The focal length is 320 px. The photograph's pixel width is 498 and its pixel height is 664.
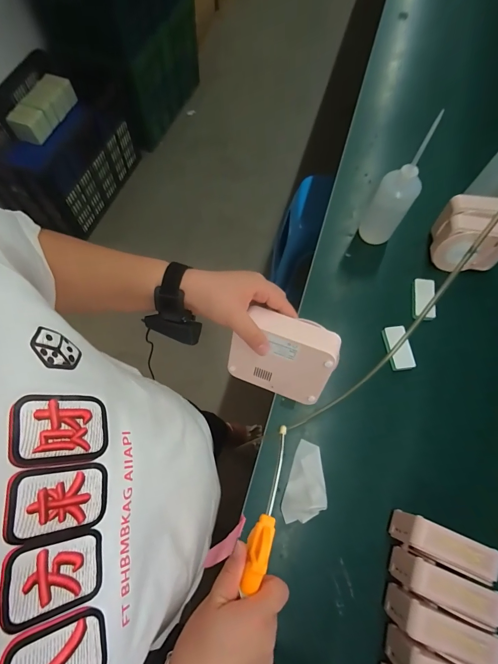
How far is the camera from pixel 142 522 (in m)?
0.22

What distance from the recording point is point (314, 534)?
57.6 centimetres

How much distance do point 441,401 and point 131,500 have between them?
667 millimetres

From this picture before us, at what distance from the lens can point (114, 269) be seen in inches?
14.83

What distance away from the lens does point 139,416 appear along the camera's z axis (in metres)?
0.25

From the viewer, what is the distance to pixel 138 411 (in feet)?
0.83

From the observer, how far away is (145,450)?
0.772ft

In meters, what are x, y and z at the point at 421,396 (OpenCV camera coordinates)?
(0.353, 0.138, 0.689)

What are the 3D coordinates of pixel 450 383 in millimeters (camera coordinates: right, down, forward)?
(406, 112, 687)

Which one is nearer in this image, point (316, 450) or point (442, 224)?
point (316, 450)

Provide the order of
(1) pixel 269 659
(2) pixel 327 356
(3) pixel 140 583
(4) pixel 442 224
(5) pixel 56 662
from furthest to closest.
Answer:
(4) pixel 442 224 → (2) pixel 327 356 → (1) pixel 269 659 → (3) pixel 140 583 → (5) pixel 56 662

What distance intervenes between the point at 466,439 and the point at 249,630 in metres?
0.59

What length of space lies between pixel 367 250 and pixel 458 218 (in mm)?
170

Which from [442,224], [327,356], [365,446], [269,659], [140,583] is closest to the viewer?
[140,583]

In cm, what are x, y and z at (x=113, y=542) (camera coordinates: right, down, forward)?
(-8.9, 13.9, 19.3)

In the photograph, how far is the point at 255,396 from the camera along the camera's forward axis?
1.23 metres

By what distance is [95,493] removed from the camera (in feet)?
0.62

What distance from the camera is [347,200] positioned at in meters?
0.91

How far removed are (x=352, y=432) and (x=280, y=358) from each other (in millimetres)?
380

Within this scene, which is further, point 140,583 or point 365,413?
point 365,413

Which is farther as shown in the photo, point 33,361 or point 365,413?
point 365,413

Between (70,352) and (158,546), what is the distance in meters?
0.16

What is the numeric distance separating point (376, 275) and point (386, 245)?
0.07 m
